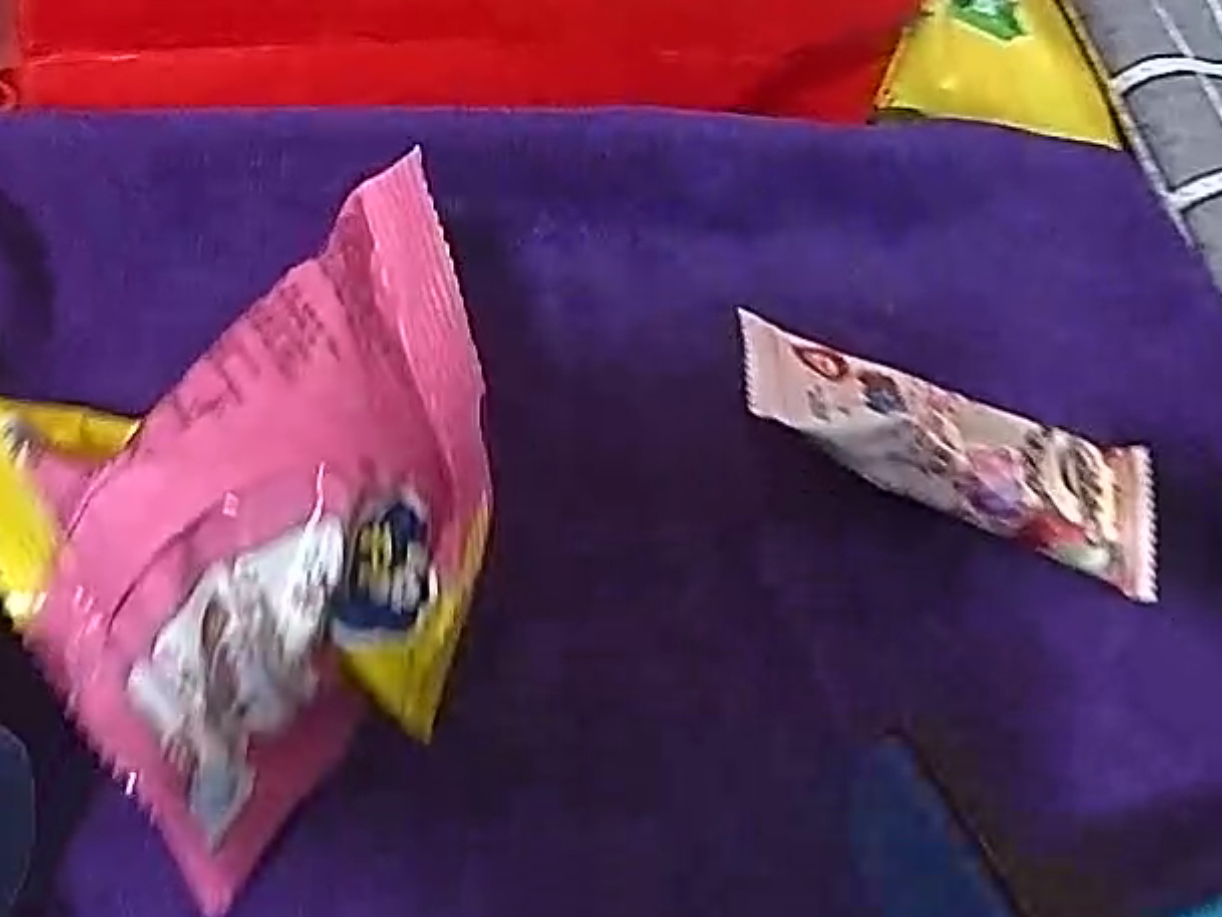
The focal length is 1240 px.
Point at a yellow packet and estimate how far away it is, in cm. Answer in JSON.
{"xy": [994, 49], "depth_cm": 32.8}
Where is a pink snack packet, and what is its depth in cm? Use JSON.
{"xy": [281, 538], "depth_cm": 18.3}
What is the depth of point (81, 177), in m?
0.258
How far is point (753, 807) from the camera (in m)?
0.224
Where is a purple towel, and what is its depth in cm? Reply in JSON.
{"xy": [604, 883], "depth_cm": 21.1}
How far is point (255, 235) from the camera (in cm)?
27.3
